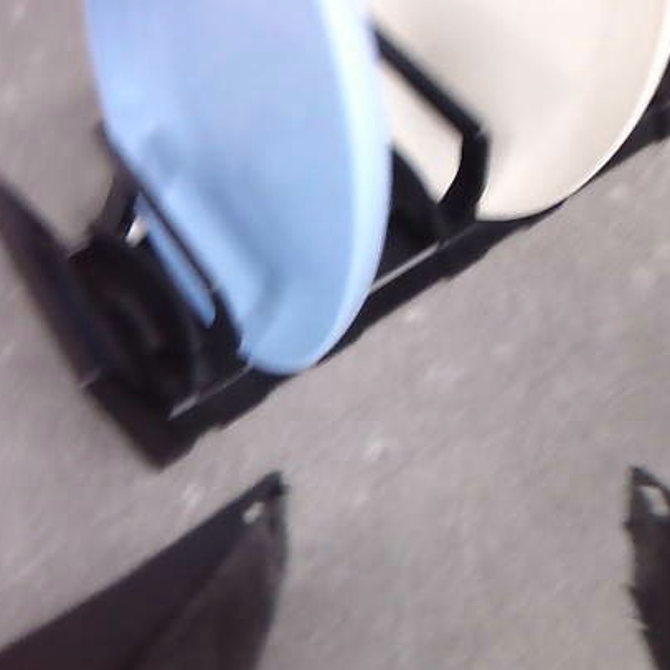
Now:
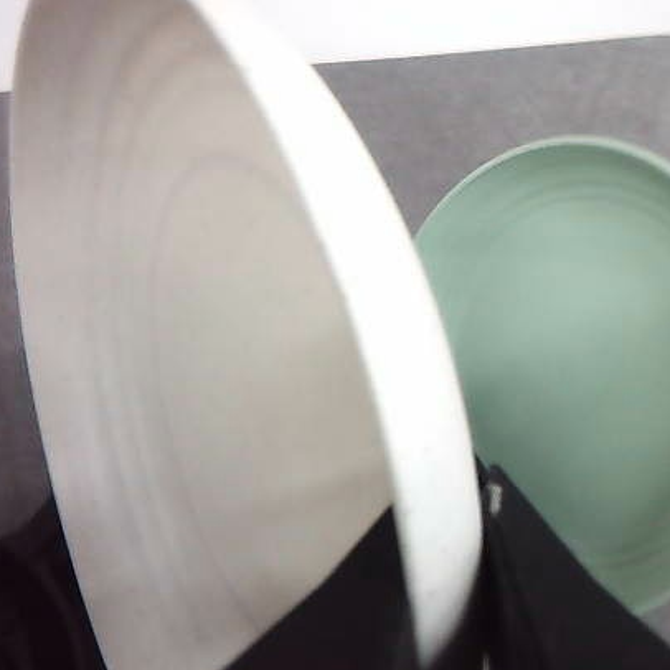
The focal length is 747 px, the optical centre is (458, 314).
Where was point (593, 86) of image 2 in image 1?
out of view
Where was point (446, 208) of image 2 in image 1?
out of view
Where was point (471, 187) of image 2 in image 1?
out of view
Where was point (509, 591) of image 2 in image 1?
on the gripper
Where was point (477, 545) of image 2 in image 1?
moved
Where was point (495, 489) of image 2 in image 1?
on the gripper
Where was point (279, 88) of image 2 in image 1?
out of view
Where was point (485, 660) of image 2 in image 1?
on the gripper
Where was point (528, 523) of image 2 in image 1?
on the gripper
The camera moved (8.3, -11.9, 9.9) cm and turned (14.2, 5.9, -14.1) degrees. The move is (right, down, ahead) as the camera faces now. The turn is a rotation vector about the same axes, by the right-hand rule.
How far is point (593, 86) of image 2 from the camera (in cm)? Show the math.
Same point in image 1: out of view, so can't triangulate
Depth: about 75.0 cm
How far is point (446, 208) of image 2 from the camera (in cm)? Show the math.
Same point in image 1: out of view, so can't triangulate
Depth: about 36.7 cm
